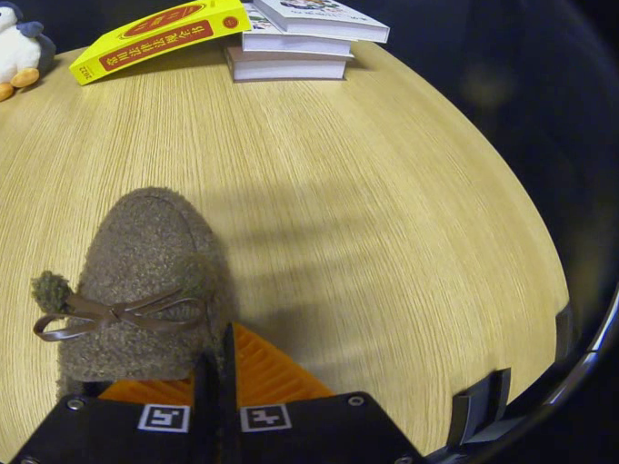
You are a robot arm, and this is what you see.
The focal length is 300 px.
How far is the plush penguin at (x=10, y=50) from me, looking through this camera?
Answer:
0.190 metres.
How much more depth does point (x=403, y=51) have than the wooden table at (x=351, y=168)?
Answer:
0.327 metres.
Which sits closer to the camera, the yellow book at (x=160, y=36) or the brown fuzzy shoe at (x=146, y=277), in this frame?
Answer:
The brown fuzzy shoe.
How do point (x=13, y=238) and point (x=154, y=92) compare, which is closer to the camera?
Answer:
Point (x=13, y=238).
Which one is more distant from the lens: point (x=43, y=11) or point (x=240, y=370)?
Answer:
Point (x=43, y=11).
Report the depth value at point (x=303, y=29).
Answer:
0.286 metres.
Give me the depth of point (x=158, y=116).
Answer:
0.258 metres.
